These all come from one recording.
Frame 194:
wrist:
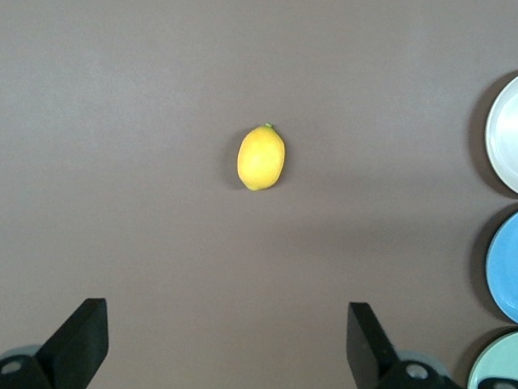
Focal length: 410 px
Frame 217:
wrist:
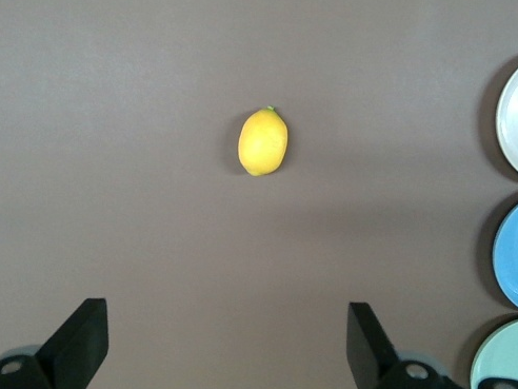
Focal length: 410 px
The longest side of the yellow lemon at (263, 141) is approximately 93 mm.
